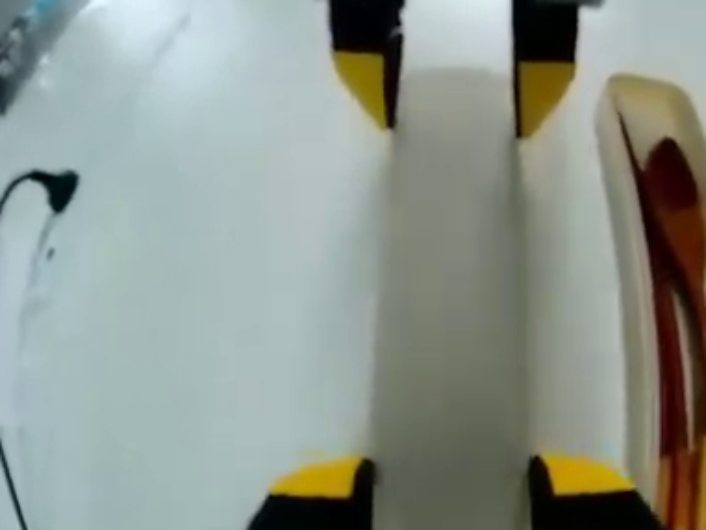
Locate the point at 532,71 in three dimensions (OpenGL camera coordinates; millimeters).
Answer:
(58, 69, -112)

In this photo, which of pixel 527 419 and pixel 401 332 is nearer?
pixel 527 419

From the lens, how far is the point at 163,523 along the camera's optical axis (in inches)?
5.83

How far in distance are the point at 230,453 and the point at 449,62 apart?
22.7 cm

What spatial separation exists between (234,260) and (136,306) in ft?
0.233

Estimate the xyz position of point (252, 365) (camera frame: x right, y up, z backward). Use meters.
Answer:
(-0.045, -0.042, -0.161)

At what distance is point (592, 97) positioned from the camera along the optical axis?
0.542 ft

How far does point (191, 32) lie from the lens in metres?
0.297

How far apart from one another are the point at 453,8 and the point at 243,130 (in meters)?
0.158

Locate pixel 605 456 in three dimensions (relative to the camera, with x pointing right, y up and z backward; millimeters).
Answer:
(90, -73, -109)

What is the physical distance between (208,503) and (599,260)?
0.671 feet

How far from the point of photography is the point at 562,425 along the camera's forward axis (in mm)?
119

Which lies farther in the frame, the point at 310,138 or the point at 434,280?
the point at 310,138

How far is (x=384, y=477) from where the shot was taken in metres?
0.119

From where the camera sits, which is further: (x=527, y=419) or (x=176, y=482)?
(x=176, y=482)

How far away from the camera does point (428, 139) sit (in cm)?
16.5

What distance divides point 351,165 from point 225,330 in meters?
0.096

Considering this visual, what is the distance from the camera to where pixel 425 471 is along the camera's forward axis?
0.381 ft

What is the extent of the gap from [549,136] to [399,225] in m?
0.088

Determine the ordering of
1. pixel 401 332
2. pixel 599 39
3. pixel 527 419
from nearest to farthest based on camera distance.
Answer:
pixel 527 419 < pixel 401 332 < pixel 599 39

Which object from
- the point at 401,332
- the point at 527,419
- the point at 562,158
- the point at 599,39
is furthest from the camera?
the point at 599,39

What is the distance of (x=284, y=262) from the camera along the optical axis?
0.174 metres

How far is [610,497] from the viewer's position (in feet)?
0.200
